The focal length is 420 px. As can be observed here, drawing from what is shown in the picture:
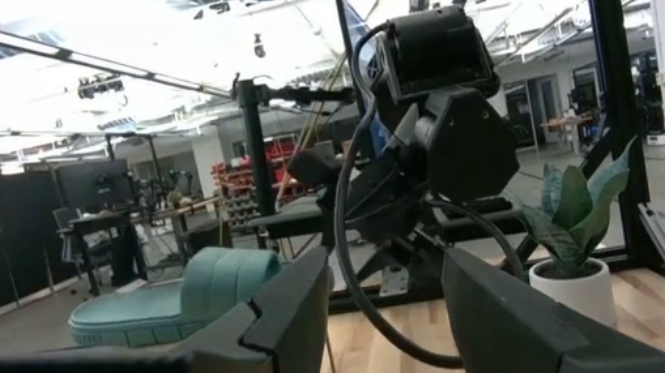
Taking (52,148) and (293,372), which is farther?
(52,148)

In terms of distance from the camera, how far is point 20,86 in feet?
14.514

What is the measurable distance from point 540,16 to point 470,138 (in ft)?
15.604

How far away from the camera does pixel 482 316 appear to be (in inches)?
3.17

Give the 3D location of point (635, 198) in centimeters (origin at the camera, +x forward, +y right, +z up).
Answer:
(61.7, 45.9, -1.9)

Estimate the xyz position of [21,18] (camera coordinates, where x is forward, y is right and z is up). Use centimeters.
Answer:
(366.9, -263.1, 142.3)

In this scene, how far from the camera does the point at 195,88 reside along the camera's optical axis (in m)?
4.667

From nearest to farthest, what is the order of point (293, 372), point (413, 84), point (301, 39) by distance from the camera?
point (293, 372)
point (413, 84)
point (301, 39)

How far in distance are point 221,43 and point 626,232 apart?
15.004 ft

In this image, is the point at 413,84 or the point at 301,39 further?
the point at 301,39

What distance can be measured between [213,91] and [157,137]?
0.791 m

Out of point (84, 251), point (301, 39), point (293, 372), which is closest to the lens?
point (293, 372)

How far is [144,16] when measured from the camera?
4.012 meters

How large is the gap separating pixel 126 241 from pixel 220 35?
2313 millimetres

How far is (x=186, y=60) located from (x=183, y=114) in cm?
57.7

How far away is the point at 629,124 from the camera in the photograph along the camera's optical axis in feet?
1.914

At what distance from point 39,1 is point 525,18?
14.552 ft

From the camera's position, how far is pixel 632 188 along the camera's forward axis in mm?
616

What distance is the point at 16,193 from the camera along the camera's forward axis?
163.58 inches

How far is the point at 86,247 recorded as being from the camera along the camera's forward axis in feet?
12.767

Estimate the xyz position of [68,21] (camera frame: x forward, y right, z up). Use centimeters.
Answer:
(382.7, -233.8, 146.7)

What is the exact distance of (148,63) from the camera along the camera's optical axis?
4.554m
